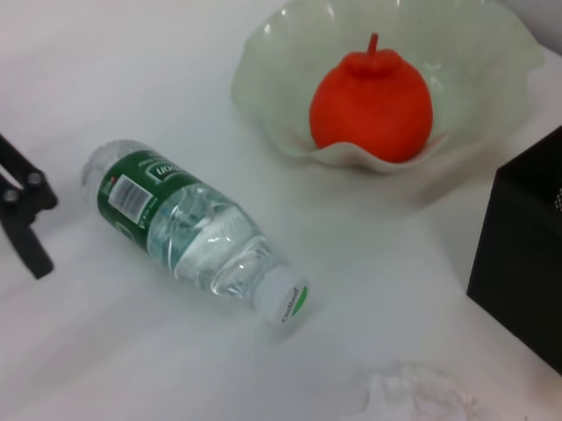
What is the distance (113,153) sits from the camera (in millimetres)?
363

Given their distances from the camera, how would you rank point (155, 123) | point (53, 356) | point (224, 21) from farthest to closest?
point (224, 21) → point (155, 123) → point (53, 356)

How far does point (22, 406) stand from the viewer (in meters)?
0.319

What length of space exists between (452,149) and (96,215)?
0.275 m

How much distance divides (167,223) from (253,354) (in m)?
0.094

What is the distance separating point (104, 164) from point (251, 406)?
0.604 feet

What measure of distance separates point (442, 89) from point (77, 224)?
1.008 feet

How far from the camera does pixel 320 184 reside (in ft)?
1.304

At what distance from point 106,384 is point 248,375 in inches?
3.39

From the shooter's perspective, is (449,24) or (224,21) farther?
(224,21)

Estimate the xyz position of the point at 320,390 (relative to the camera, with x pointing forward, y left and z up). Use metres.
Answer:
(0.299, -0.019, -0.100)

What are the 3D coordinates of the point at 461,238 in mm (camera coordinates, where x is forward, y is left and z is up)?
(350, -114, -17)

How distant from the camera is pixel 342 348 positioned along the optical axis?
1.027ft

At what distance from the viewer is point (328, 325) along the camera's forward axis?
324 mm

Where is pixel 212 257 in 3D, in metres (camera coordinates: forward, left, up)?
(0.313, 0.044, -0.027)

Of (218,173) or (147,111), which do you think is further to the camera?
(147,111)

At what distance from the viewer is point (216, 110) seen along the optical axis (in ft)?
1.543

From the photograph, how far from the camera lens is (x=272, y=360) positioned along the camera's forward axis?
1.033 ft

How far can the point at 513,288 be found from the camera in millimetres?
276

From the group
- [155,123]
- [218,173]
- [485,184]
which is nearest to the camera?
[485,184]

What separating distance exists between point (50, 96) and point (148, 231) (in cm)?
26.8

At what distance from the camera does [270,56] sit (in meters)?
0.444
